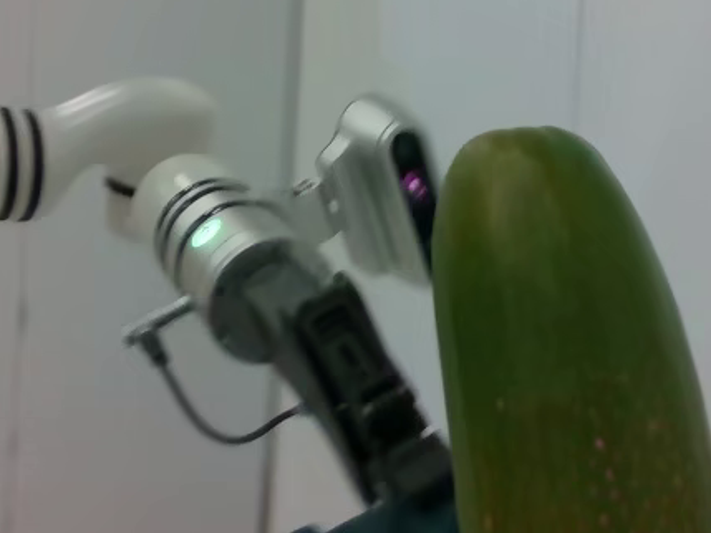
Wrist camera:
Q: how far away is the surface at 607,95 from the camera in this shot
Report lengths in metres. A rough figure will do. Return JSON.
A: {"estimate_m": 0.7}
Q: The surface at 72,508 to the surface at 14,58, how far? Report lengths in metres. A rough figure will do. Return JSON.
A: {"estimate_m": 0.6}
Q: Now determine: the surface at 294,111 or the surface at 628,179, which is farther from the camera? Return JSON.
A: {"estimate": "surface at 294,111"}
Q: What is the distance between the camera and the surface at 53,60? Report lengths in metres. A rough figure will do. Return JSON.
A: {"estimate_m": 1.4}
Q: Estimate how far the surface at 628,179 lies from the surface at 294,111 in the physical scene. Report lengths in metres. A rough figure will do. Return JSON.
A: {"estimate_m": 0.8}
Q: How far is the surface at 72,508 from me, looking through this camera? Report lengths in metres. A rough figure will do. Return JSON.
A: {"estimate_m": 1.4}
